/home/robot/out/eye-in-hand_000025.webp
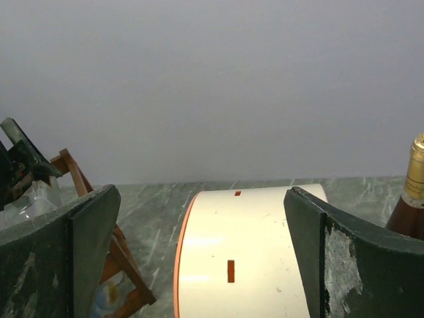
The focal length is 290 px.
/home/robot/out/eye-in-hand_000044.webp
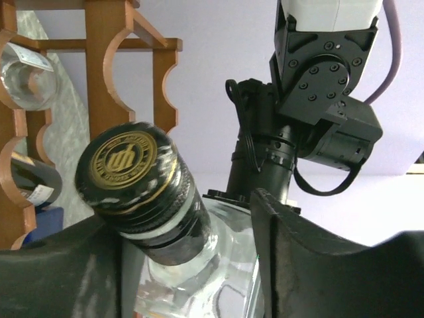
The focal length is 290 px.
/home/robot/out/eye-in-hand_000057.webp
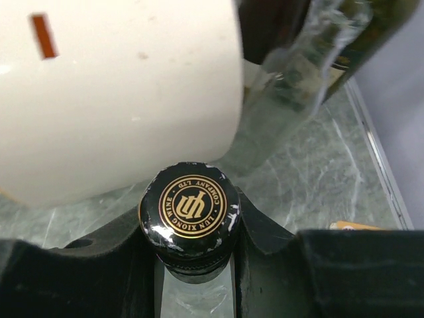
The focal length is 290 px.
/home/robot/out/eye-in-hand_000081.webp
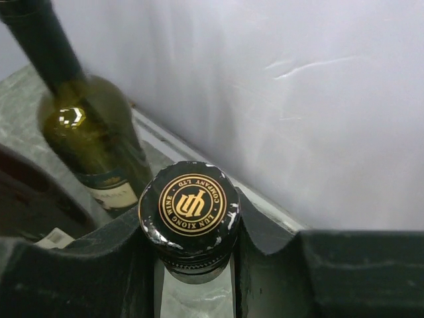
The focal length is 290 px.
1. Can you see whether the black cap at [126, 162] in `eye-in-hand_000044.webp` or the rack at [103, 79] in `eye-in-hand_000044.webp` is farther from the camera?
The rack
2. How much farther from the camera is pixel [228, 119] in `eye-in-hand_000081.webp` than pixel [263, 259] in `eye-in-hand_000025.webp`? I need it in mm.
76 millimetres
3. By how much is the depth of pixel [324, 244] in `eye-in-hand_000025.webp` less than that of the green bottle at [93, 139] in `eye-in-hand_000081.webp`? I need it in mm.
126 millimetres
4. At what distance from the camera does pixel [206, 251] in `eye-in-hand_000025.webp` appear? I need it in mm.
312 millimetres
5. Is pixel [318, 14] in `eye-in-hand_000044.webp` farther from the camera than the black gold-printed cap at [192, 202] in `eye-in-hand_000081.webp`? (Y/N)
Y
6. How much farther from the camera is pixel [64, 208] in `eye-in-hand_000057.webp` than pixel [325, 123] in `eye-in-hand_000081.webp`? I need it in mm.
78 millimetres
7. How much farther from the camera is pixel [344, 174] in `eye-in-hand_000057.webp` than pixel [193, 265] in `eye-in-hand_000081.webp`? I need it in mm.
327 millimetres
